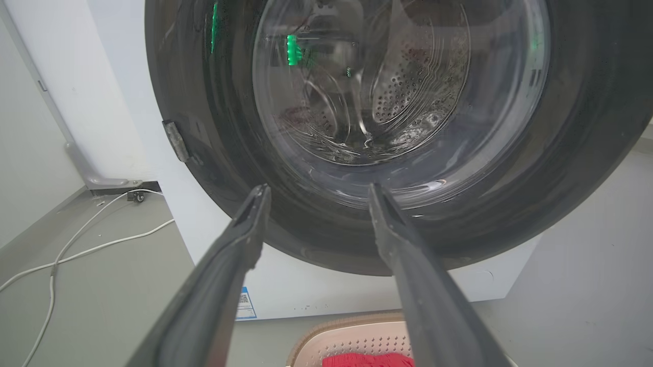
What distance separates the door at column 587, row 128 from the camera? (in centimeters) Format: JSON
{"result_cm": 27.0}
